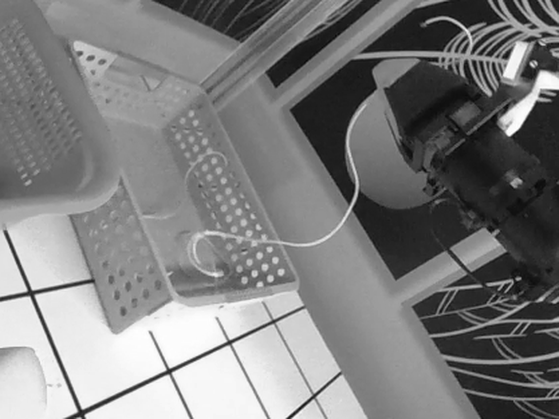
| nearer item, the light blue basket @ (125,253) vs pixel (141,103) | The light blue basket @ (125,253). |
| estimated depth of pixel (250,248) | 0.623 m. |
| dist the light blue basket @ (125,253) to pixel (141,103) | 0.252 m. |
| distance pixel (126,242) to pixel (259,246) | 0.196 m. |
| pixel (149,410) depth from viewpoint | 0.449 m. |
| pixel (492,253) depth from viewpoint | 0.698 m. |
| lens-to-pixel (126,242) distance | 0.453 m. |
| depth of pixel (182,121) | 0.681 m. |
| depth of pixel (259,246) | 0.617 m. |
